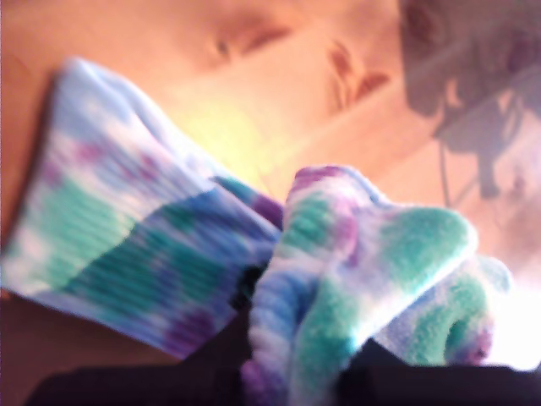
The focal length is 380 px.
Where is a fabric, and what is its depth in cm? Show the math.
Pixel: (138, 237)
Endpoints: (33, 178), (484, 359)
Size in pixels = sqrt((484 - 33)^2 + (359 - 178)^2) = 486 px
Real size: about 17.7 cm
Depth = focal length * real size / size in pixels = 380 * 17.7 / 486 = 13.8 cm
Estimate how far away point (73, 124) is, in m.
0.137
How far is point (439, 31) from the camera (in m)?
0.247
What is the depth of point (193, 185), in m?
0.152
